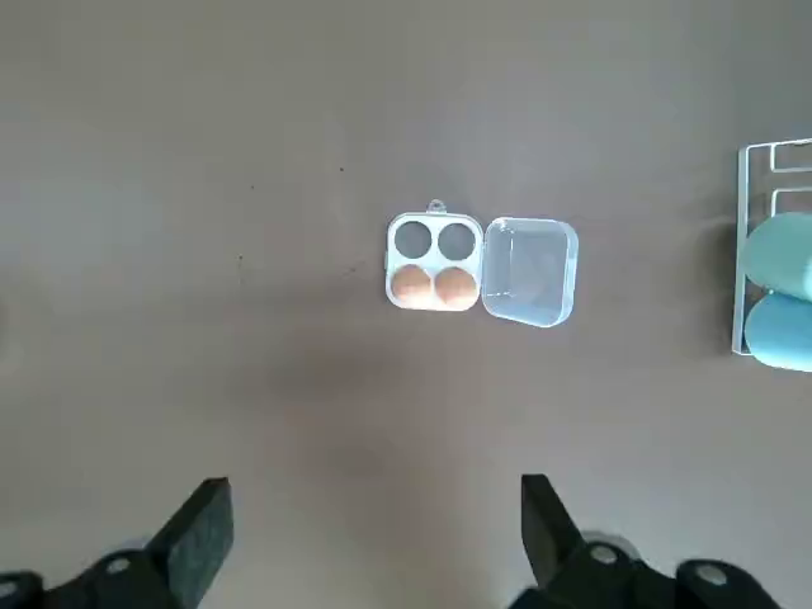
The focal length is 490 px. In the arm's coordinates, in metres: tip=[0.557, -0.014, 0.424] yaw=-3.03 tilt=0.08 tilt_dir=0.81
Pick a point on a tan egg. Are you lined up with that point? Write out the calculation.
Tan egg: pixel (454, 286)
Going straight down, the gripper lands at: (423, 298)
Error right in the picture ~ 0.034 m
Error up in the picture ~ 0.013 m
Picture right, in the arm's axes = (cos(yaw), sin(yaw)) = (cos(-3.03), sin(-3.03)) = (-0.994, -0.111)
Picture up, in the arm's axes = (-sin(yaw), cos(yaw)) = (0.111, -0.994)
Move = error right * picture right + error up * picture up = 0.034 * (-0.994, -0.111) + 0.013 * (0.111, -0.994) = (-0.032, -0.017) m
New position = tip + move = (0.557, -0.014) + (-0.032, -0.017) = (0.525, -0.031) m
Length of the move = sqrt((-0.032)**2 + (-0.017)**2) = 0.036 m
Lined up (within 0.02 m)? 0.036 >= 0.02, so no
